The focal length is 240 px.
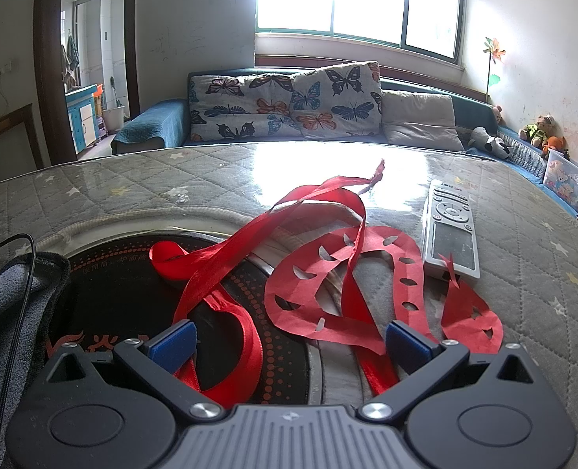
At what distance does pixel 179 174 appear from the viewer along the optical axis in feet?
1.065

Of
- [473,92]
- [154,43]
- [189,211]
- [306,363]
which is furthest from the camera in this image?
[473,92]

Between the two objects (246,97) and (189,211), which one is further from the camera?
(246,97)

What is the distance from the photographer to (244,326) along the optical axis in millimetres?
140

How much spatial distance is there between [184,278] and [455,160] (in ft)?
1.779

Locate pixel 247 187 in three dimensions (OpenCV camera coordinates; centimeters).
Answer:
(-5.1, -5.8, 30.4)

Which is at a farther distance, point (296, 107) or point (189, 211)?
point (296, 107)

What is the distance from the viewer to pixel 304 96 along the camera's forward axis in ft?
3.267

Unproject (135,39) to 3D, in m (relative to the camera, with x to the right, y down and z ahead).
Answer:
(-0.784, -0.991, 0.828)

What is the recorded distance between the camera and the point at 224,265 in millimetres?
179

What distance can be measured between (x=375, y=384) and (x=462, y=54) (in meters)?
2.552

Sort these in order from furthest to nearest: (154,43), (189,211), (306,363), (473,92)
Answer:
(473,92) > (154,43) > (189,211) > (306,363)

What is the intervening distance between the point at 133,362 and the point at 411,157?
49.1 centimetres

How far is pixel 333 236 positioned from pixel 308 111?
96.7cm

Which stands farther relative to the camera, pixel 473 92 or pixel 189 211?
pixel 473 92

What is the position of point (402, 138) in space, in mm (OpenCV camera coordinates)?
(541, -446, 1053)

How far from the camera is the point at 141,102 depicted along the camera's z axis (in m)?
1.071

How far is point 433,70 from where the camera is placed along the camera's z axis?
1465 millimetres

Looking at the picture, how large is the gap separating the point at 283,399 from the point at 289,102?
1118 mm

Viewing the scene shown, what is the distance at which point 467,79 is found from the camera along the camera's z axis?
148.8 cm

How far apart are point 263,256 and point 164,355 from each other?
125 millimetres

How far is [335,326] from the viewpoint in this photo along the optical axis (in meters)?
0.149

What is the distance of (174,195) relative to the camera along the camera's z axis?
11.11 inches
